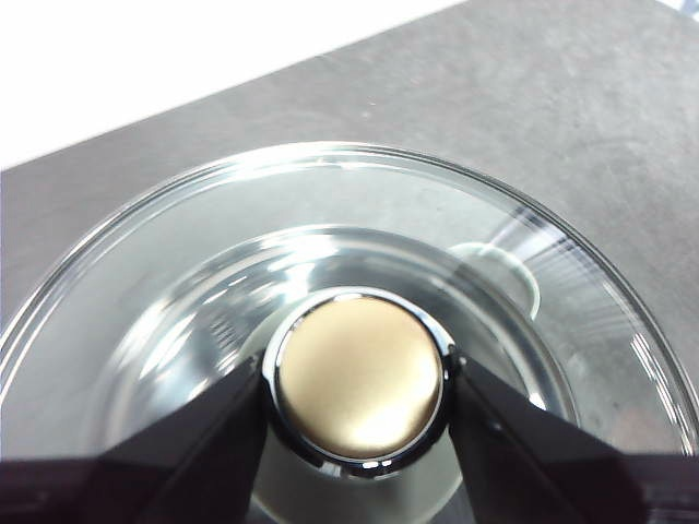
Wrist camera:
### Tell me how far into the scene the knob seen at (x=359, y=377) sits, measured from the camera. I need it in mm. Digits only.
106

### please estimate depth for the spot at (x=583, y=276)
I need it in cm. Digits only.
20.1

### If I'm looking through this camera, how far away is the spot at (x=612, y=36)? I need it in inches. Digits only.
28.0

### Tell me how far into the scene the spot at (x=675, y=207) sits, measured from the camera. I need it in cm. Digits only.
52.3

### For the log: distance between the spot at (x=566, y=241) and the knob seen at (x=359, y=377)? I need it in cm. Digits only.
13.1

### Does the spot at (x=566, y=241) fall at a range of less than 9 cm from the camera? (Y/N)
N.

